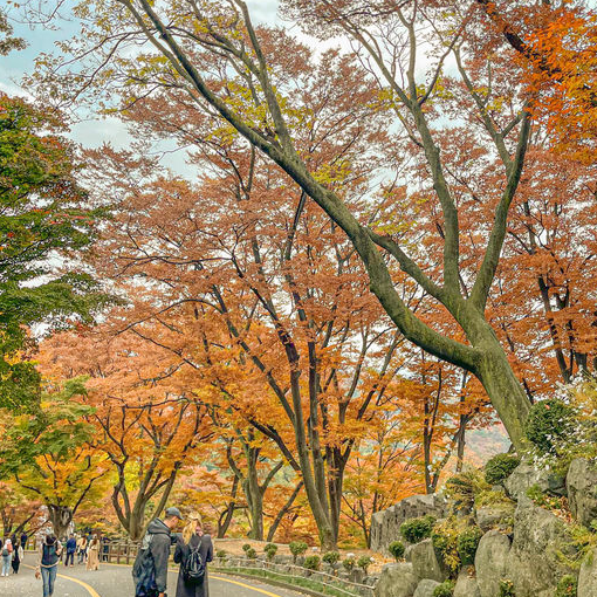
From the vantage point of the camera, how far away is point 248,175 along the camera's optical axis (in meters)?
17.3

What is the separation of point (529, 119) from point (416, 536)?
7.51 m

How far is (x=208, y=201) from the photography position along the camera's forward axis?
16.1m

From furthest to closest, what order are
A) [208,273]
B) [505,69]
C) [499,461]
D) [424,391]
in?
1. [424,391]
2. [208,273]
3. [505,69]
4. [499,461]

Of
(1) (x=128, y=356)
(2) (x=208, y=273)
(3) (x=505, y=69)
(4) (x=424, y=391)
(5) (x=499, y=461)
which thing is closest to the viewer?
(5) (x=499, y=461)

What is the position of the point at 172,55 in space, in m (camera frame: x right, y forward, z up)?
(-2.19, 10.09, 4.22)

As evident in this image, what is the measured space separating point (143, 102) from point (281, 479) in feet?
182

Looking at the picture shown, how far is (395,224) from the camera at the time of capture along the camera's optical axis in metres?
16.1

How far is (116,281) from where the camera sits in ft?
53.9

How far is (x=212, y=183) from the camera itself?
1681 cm

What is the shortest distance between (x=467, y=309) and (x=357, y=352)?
10186 millimetres

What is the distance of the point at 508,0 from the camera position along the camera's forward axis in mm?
9693

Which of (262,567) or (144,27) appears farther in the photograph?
(262,567)

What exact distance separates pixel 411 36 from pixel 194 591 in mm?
10157

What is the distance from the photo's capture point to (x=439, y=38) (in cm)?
1138

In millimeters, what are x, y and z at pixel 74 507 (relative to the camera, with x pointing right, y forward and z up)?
(-13939, 34971, -13005)

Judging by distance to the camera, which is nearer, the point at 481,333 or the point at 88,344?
the point at 481,333

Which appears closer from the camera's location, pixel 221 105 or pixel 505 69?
pixel 221 105

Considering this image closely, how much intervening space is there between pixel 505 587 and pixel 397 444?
21.0 meters

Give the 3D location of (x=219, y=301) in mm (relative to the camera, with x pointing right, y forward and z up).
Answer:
(-2333, 16816, -96)

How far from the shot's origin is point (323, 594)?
11.9m

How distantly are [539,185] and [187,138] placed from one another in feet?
31.2

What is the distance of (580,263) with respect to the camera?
15.3 metres
